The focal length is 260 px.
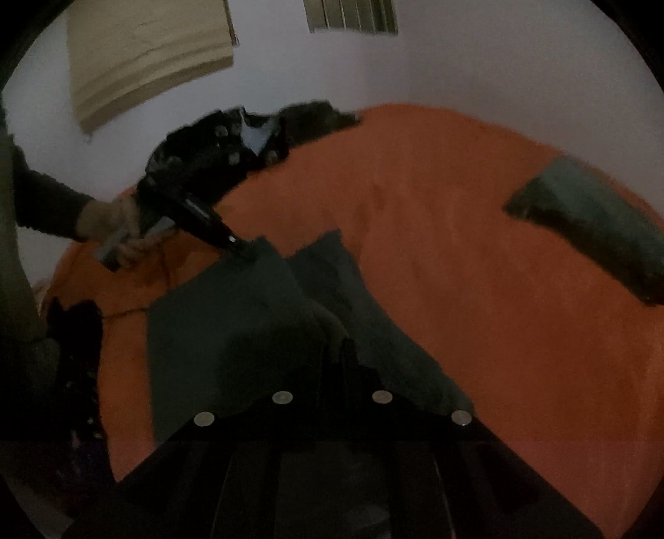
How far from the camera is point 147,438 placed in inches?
7.24

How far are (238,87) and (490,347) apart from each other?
109.6cm

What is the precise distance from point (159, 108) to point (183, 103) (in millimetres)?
96

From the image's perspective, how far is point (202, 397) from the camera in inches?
7.95

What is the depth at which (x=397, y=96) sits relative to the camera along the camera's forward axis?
3.443 ft

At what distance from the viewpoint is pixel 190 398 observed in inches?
8.00

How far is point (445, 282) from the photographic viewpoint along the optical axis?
279mm

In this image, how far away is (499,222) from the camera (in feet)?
1.071

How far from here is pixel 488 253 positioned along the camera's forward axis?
0.293 meters

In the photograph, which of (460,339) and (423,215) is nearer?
(460,339)

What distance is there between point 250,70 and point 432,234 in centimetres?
96.1

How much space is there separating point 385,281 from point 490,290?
130 mm

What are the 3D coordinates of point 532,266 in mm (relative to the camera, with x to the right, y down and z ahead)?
(268, -17, 261)

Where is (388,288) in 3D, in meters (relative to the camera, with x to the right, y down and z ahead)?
(0.067, 0.010, 0.291)

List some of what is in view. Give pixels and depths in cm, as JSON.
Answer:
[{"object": "orange bed cover", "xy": [477, 290], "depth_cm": 26.2}, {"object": "dark grey-green garment", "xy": [233, 332], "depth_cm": 24.2}]

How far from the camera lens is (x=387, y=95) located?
1.038 metres

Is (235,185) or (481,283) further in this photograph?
(235,185)

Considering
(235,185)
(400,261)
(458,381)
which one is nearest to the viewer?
(458,381)
